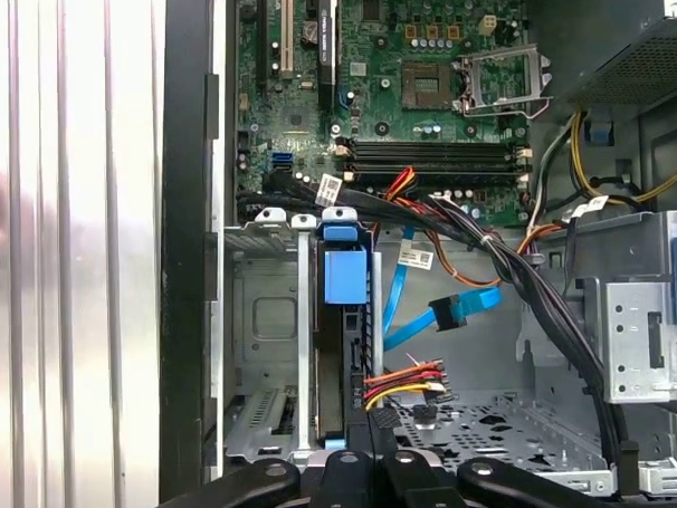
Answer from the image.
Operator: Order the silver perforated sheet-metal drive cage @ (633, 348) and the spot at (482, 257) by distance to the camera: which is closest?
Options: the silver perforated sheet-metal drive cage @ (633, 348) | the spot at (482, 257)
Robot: the silver perforated sheet-metal drive cage @ (633, 348)
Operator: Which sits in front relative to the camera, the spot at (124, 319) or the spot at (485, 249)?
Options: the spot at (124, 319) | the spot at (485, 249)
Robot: the spot at (485, 249)
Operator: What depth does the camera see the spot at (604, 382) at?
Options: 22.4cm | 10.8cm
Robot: 22.4cm
